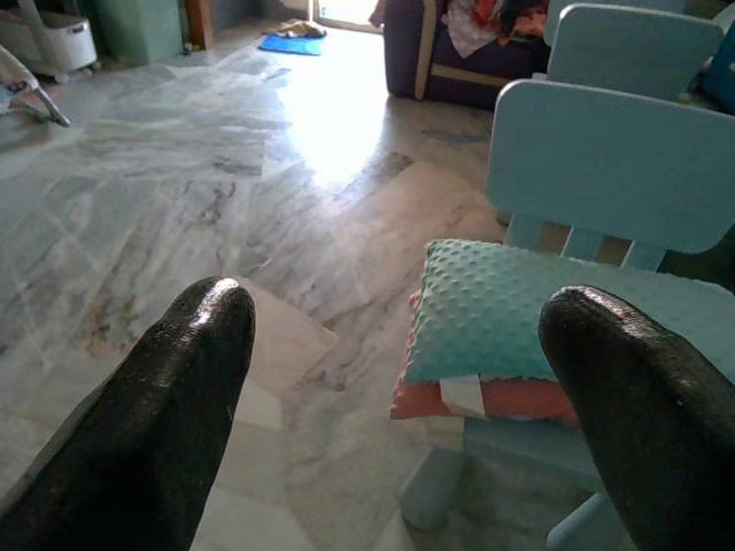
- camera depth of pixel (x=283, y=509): 809 mm
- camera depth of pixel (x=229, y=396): 87 mm
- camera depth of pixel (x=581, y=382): 90 mm
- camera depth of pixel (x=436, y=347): 572 mm
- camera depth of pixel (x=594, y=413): 86 mm
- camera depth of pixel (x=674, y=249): 693 mm
